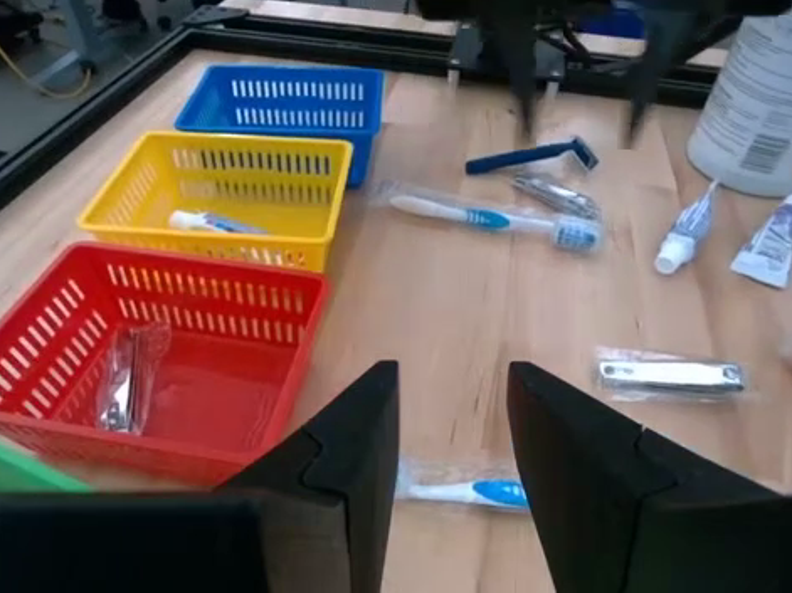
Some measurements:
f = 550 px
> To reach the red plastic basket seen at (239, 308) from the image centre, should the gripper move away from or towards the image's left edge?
towards
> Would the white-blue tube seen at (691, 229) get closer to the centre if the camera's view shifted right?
yes
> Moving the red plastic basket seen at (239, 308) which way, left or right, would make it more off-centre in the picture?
left
